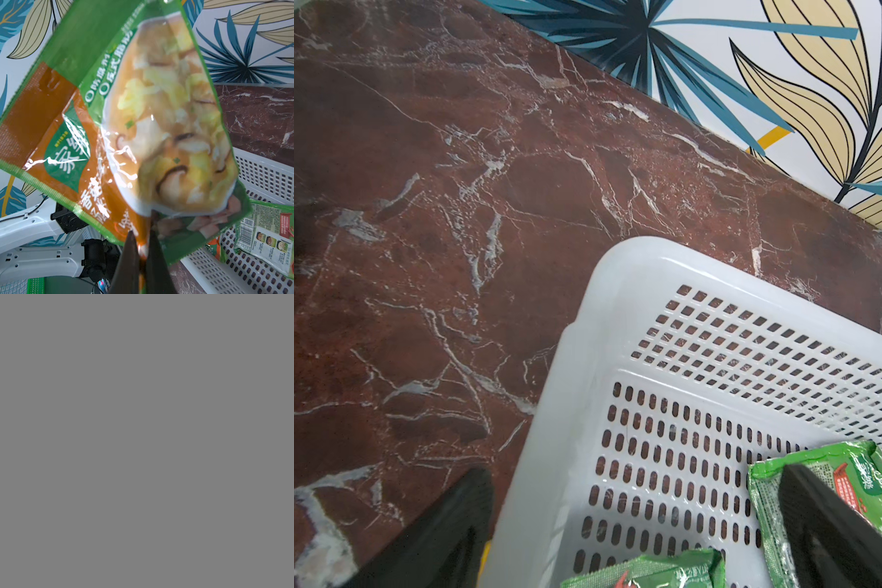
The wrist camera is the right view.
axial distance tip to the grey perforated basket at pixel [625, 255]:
92 millimetres
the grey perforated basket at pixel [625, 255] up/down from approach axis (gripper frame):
Up by 29 millimetres
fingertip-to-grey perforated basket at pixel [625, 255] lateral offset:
Left by 5 millimetres
